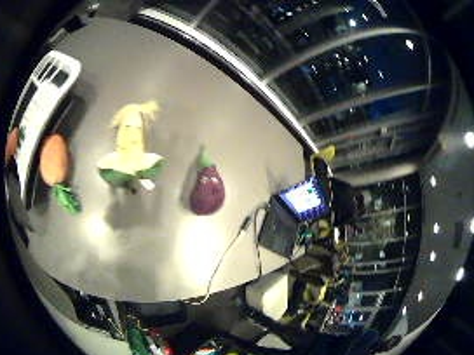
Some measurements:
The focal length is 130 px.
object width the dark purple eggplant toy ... 7.1 cm.
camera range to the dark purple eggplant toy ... 32.6 cm.
